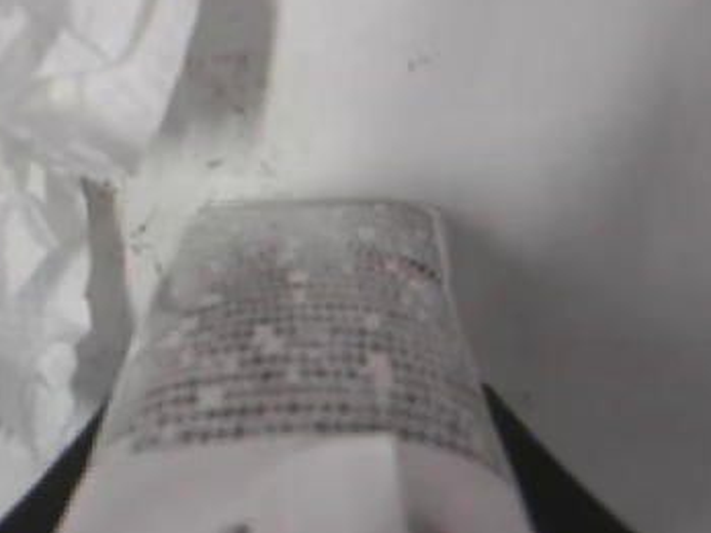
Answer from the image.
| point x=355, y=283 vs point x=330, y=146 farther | point x=330, y=146 |
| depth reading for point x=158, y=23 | 12.2 cm |
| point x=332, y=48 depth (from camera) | 12.9 cm |
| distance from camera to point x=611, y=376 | 13.9 cm |
